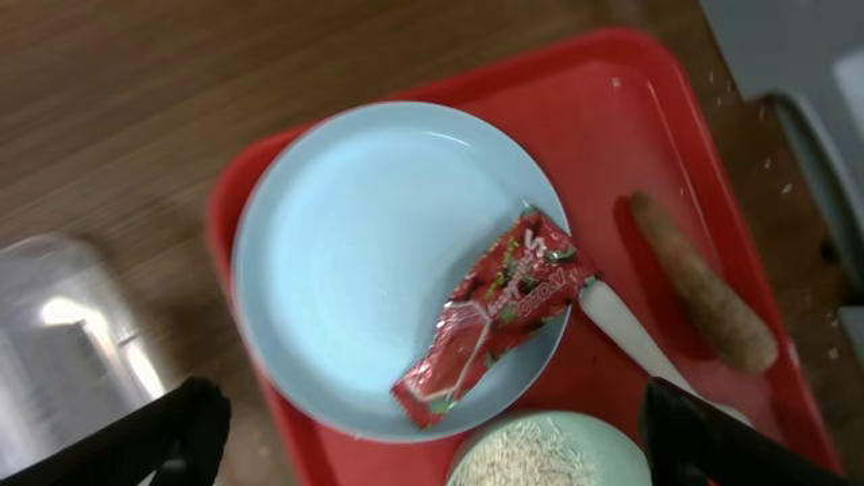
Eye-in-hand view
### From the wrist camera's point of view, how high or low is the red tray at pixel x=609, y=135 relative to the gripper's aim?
up by 0.4 in

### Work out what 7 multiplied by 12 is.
7 multiplied by 12 is 84.

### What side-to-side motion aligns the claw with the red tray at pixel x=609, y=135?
right by 4.5 in

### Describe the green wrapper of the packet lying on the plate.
The wrapper is mainly red, not green.

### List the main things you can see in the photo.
Tray, plate, candy packet, bowl of rice-like grains, white handle, brown tapered object, clear container

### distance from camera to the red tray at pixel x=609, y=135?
11.2 in

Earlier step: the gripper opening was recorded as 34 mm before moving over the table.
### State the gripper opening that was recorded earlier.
The gripper opening was recorded as 34 mm.

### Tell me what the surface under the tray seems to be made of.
Wood, or something wood-look

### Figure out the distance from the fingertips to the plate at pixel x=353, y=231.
6.9 in

